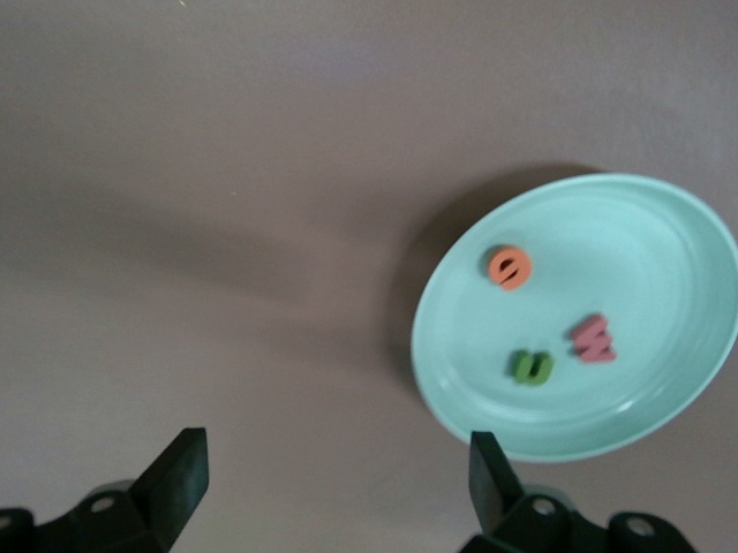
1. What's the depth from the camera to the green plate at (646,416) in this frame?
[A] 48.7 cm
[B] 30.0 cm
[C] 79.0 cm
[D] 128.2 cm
[B] 30.0 cm
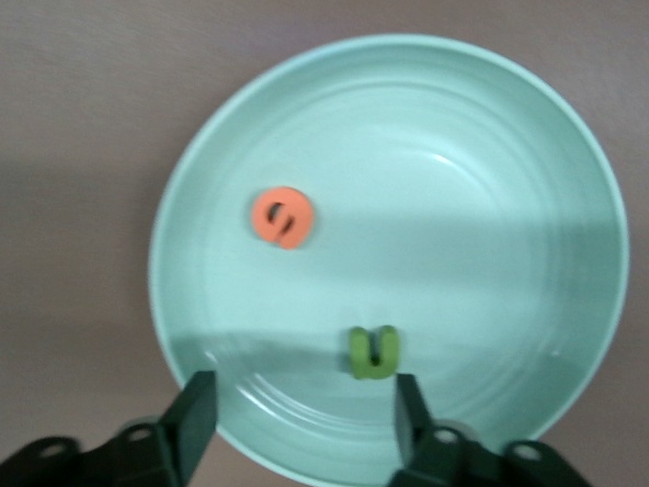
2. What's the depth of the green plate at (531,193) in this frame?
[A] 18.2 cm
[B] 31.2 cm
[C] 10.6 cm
[A] 18.2 cm
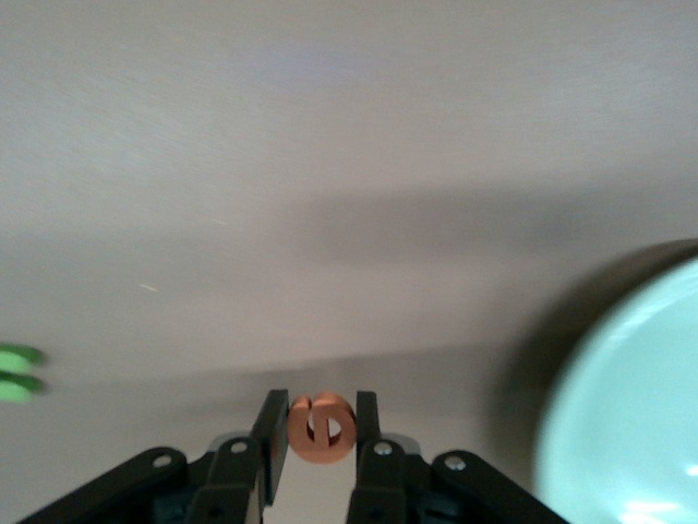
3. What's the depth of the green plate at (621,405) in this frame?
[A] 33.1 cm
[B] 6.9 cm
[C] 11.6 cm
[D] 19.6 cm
[D] 19.6 cm
